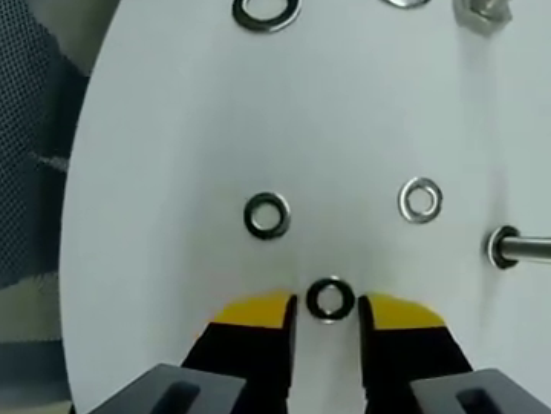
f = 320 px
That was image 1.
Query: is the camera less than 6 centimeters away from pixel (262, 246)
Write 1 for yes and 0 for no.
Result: 0
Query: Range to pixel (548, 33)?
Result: 11.5 centimeters.
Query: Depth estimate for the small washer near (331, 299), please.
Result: 12.5 centimeters.
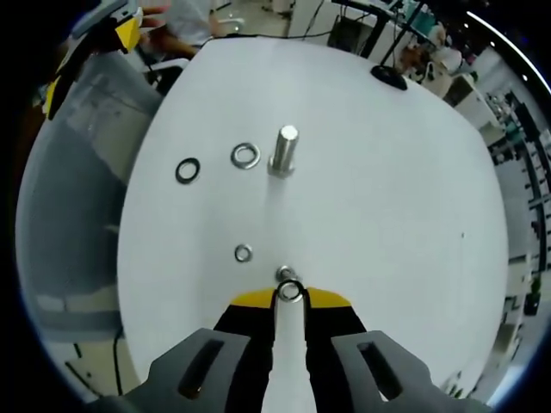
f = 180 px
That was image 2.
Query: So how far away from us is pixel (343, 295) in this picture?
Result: 18.1 centimeters.
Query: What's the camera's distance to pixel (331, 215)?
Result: 20.2 centimeters.
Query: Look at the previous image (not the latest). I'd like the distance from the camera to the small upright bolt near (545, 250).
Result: 8.0 centimeters.
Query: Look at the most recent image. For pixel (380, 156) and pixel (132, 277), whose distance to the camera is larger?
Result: Pixel (380, 156).
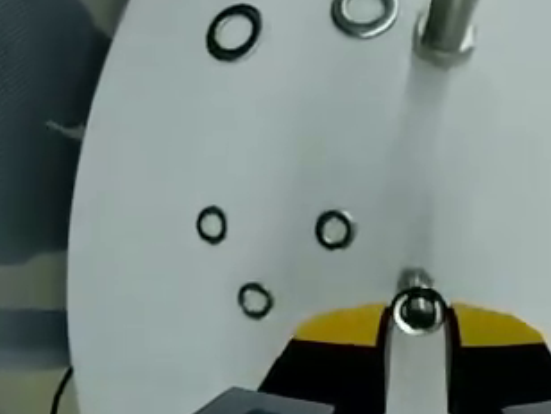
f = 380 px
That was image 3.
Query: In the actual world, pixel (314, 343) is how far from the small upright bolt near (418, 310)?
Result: 4.2 centimeters.
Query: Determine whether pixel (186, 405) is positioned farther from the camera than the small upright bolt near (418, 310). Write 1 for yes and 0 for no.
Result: 1
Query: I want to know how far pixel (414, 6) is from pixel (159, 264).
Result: 19.2 centimeters.
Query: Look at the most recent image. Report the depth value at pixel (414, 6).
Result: 16.4 centimeters.
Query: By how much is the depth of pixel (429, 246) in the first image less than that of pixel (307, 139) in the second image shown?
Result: 10.3 centimeters.
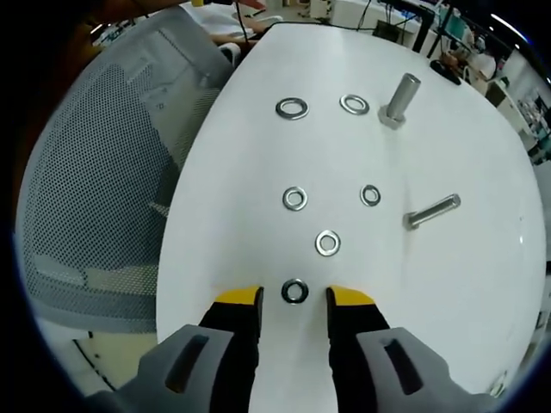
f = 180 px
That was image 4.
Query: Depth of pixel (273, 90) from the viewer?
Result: 18.1 centimeters.
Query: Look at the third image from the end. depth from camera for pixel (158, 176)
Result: 18.9 centimeters.
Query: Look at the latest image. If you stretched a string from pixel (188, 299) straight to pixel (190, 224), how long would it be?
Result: 6.2 centimeters.
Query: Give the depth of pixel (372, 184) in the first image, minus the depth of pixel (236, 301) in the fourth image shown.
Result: 3.7 centimeters.
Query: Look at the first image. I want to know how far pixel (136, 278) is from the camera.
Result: 13.7 centimeters.
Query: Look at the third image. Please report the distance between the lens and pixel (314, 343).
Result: 9.2 centimeters.
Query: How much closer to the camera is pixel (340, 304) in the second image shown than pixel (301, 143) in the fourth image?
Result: 7.5 centimeters.
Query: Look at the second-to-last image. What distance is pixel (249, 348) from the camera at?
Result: 18.7 centimeters.
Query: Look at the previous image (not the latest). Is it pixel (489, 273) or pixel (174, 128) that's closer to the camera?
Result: Pixel (489, 273).
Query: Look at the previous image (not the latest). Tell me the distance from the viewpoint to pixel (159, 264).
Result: 20.3 centimeters.
